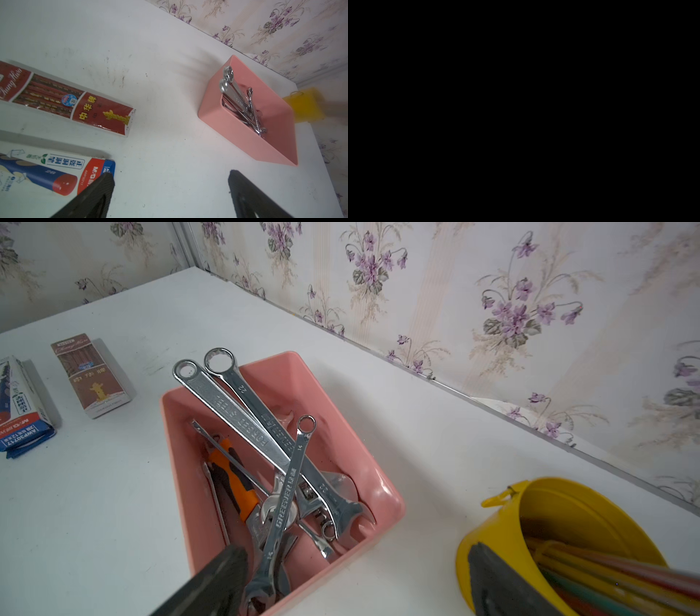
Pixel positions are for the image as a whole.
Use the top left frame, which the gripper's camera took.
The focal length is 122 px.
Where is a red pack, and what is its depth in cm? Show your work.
Location: (65, 102)
Edge pixels: (58, 114), (68, 85)
Size in pixels = √((68 − 58)² + (114 − 85)²) = 31 px
True size ≈ 4.8 cm
Depth = focal length × true size / size in pixels = 122 × 4.8 / 31 = 18.9 cm
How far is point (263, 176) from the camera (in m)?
0.325
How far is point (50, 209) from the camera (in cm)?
15.6
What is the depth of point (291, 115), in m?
0.336
